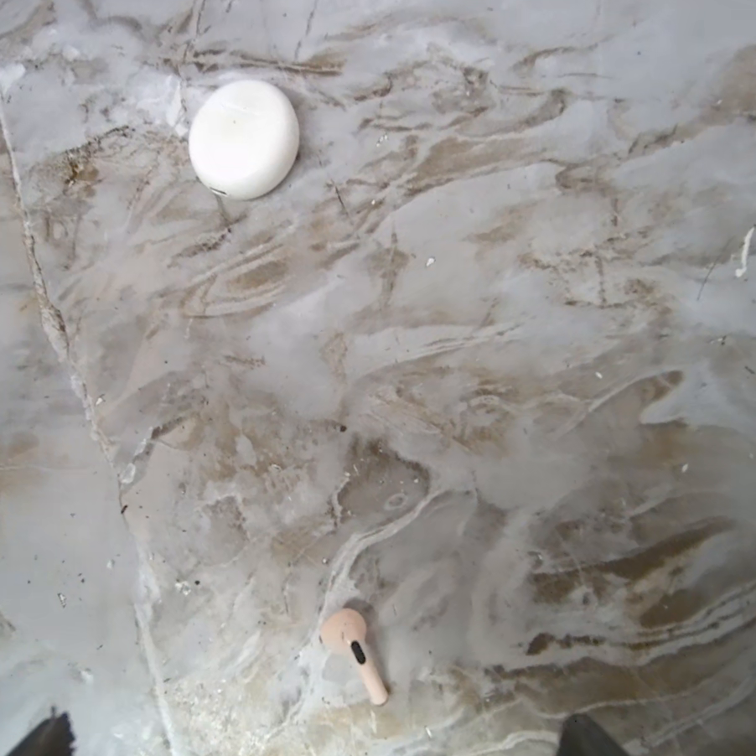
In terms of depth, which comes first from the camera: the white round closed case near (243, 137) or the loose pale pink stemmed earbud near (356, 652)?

the loose pale pink stemmed earbud

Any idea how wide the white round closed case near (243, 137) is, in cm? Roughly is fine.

around 5 cm

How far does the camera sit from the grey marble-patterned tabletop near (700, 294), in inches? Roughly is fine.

around 8 in

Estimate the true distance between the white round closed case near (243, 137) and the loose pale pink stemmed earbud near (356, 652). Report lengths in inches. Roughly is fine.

around 8 in

